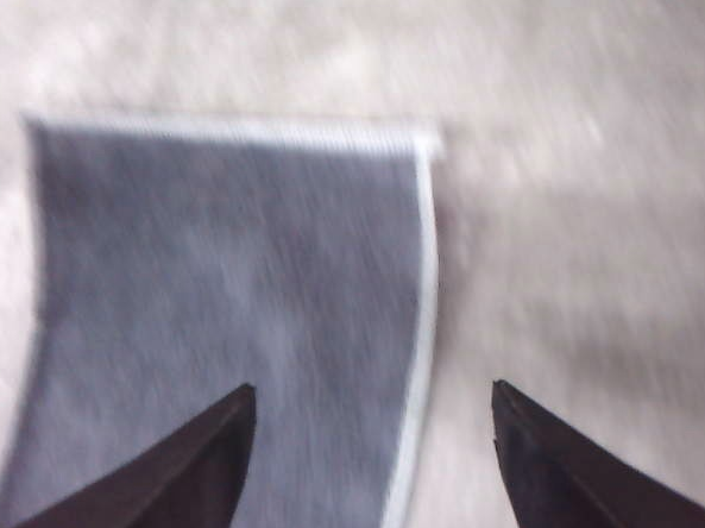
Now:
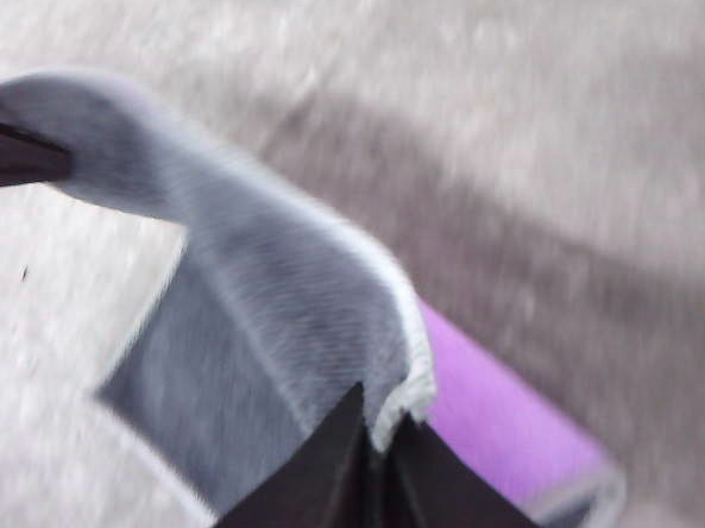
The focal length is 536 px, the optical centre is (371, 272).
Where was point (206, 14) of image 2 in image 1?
[10, 161]
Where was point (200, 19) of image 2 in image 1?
[6, 167]
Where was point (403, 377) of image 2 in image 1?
moved
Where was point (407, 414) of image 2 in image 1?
on the gripper
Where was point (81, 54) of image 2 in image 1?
out of view
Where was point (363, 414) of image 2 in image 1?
on the gripper
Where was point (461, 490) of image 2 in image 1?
on the gripper
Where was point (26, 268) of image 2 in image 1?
out of view
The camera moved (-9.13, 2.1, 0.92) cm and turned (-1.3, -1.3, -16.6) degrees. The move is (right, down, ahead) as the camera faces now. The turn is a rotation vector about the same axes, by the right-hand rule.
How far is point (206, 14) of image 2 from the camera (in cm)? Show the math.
Same point in image 1: (10, 161)
Lens distortion: small
With the camera's turn undone = (10, 161) rotated by (1.3, 1.3, 16.6) degrees = (73, 54)
Shift in x = 73 − 206 = -133 px
Pixels from centre = 73 − 371 = -298 px
Depth = (focal length × move right − pixels from centre × move ahead) / shift = (536 × (-9.13) − (-298) × 0.92) / (-133) = (-4893.68 − (-274.16)) / (-133) = -4619.52 / (-133) = 34.7 cm
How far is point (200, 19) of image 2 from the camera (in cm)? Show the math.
Same point in image 1: (6, 167)
Lens distortion: small
With the camera's turn undone = (6, 167) rotated by (1.3, 1.3, 16.6) degrees = (67, 58)
Shift in x = 67 − 200 = -133 px
Pixels from centre = 67 − 371 = -304 px
Depth = (focal length × move right − pixels from centre × move ahead) / shift = (536 × (-9.13) − (-304) × 0.92) / (-133) = (-4893.68 − (-279.68)) / (-133) = -4614 / (-133) = 34.7 cm
